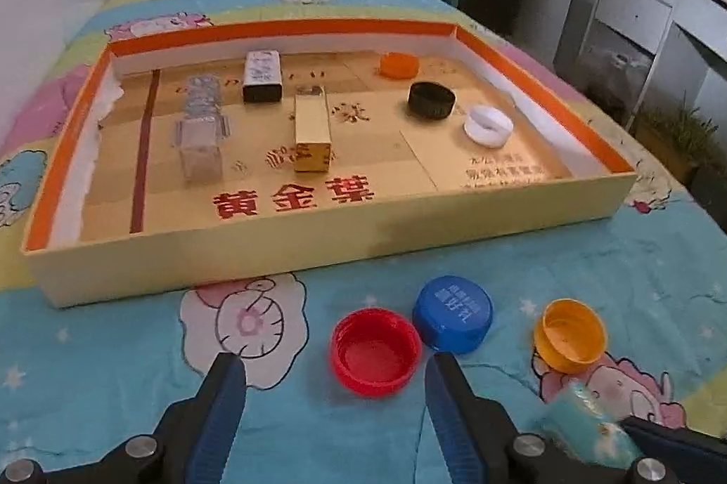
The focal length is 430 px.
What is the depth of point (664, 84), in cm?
98.8
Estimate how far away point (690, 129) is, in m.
0.968
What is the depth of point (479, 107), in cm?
25.6
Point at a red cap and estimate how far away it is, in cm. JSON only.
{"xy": [376, 344], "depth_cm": 15.2}
